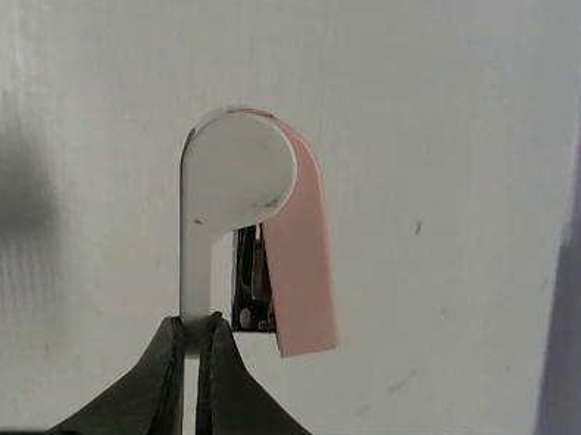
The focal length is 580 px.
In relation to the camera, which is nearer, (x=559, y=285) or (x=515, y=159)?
(x=515, y=159)

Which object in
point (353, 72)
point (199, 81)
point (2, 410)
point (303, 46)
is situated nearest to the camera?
point (2, 410)

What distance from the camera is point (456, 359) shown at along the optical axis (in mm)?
455

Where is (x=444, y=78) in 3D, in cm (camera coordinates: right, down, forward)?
(10.0, -9.0, 40.2)

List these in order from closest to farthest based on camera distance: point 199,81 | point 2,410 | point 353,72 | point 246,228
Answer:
point 246,228 → point 2,410 → point 199,81 → point 353,72

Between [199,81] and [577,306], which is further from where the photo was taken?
[577,306]

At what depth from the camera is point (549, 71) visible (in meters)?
0.50

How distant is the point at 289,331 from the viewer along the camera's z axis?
0.14 meters

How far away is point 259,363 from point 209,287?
0.607ft

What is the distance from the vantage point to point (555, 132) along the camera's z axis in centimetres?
51.7

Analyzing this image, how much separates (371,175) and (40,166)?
0.20m

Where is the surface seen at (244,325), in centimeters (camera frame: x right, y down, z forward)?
(-1.2, 2.7, 14.4)

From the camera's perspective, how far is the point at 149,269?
0.26 m

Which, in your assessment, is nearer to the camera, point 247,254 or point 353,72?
point 247,254

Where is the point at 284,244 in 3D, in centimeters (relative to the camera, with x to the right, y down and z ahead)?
(-0.2, 0.7, 13.9)

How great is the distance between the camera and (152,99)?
254mm

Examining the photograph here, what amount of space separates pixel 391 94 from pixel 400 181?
5.4 cm

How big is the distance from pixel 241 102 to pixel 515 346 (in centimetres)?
36.1

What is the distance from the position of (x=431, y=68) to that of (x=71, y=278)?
268 mm

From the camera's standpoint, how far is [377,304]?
1.243 feet

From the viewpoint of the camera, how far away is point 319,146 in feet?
1.08

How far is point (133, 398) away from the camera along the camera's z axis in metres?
0.09

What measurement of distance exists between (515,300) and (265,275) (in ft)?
1.37
